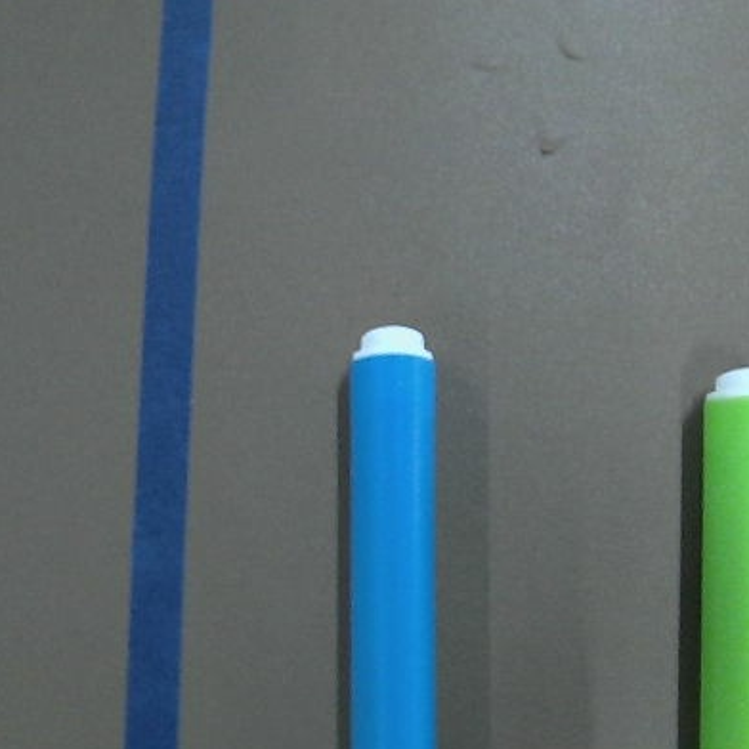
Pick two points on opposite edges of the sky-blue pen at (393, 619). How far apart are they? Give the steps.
True size ≈ 1.5 cm
Opposite edges: (350, 620), (434, 619)
Apparent size = √((434 − 350)² + (620 − 619)²) = 84 px
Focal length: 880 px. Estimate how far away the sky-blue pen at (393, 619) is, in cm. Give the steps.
Distance = focal length × true size ÷ apparent size = 880 × 1.5 ÷ 84 = 15.7 cm
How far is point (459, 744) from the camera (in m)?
0.167
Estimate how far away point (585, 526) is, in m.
0.171
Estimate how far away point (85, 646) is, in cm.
16.7
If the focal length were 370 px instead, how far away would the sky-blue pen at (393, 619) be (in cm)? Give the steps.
Distance = focal length × true size ÷ apparent size = 370 × 1.5 ÷ 84 = 6.6 cm
